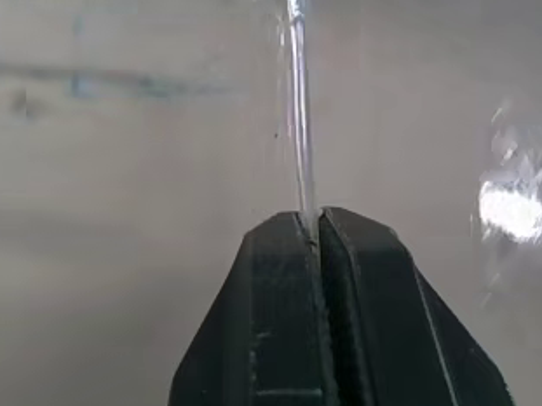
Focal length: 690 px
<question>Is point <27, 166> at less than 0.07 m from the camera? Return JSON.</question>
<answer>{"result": false}</answer>
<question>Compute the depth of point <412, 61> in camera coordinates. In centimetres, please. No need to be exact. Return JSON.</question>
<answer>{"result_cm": 18}</answer>
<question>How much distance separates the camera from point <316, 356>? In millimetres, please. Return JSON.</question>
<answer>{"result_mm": 66}</answer>
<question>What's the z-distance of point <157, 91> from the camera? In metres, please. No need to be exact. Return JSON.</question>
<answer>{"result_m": 0.16}</answer>
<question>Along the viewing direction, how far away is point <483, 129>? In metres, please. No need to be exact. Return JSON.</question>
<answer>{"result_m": 0.17}</answer>
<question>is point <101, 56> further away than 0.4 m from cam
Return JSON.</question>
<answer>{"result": false}</answer>
